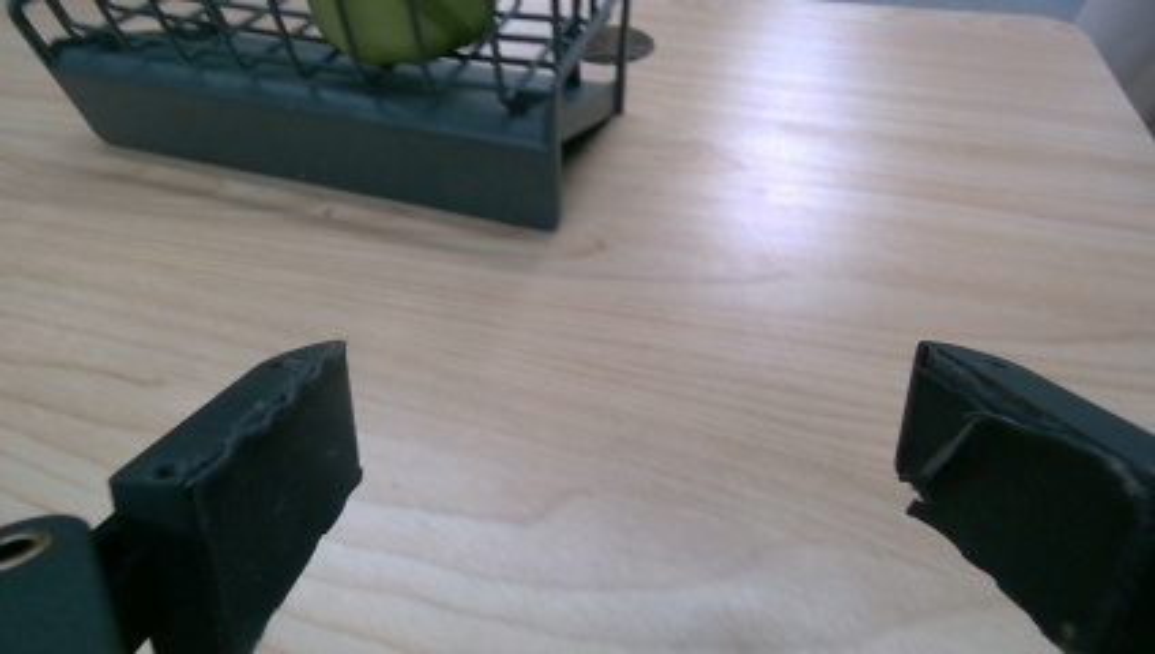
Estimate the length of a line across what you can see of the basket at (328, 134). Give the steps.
Real size ≈ 24.1 cm
Edge pixels: (83, 115), (614, 115)
Size in pixels = 614 − 83 = 531 px
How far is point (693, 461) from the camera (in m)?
0.162
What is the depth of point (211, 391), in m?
0.183
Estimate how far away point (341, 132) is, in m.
0.225
